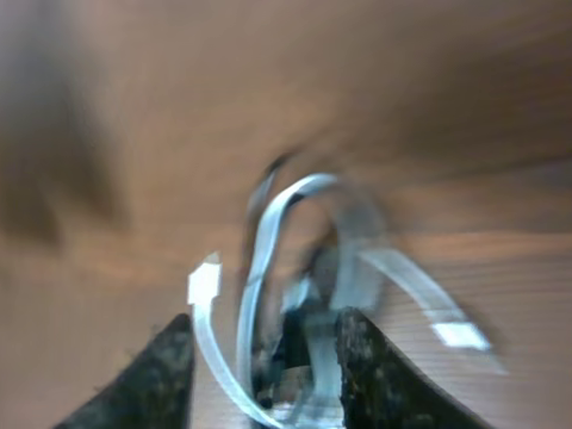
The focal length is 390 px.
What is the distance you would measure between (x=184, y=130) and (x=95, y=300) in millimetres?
145

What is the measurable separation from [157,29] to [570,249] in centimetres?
29.6

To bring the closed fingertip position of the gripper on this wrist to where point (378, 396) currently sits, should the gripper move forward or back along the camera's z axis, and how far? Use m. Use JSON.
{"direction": "back", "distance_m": 0.019}

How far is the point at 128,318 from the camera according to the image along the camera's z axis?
27.2 centimetres

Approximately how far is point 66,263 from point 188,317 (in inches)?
4.68

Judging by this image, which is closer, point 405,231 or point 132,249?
point 405,231

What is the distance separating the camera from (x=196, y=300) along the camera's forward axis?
0.842 ft

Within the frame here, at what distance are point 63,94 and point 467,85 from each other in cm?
30.0

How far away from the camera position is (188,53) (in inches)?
10.77

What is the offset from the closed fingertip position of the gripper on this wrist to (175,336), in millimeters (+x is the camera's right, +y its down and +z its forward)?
(-17, -8, -11)

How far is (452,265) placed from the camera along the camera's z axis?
21.3 cm

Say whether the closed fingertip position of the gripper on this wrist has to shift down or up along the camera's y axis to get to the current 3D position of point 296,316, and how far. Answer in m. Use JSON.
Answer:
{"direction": "down", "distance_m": 0.027}

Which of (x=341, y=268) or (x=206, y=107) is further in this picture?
(x=206, y=107)

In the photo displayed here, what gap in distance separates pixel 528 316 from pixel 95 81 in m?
0.330

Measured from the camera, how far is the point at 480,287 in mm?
208

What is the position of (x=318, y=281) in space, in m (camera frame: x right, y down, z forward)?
(0.019, 0.040, 0.233)

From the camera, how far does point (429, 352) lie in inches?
8.38

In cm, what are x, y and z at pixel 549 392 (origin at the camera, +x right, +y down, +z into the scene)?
(12.7, 8.6, 19.6)

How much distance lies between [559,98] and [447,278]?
0.351 ft

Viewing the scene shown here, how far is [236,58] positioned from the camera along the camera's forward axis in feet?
0.859

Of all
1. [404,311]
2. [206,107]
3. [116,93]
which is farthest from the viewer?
[116,93]

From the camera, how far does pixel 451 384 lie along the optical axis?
0.684 feet

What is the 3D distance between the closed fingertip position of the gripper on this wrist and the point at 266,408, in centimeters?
16.5

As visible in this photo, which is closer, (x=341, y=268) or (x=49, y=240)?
(x=341, y=268)

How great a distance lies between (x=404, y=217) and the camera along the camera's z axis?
8.74 inches

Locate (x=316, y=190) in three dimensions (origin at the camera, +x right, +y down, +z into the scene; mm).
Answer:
(18, -15, 238)

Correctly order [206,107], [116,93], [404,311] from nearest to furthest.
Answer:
[404,311]
[206,107]
[116,93]
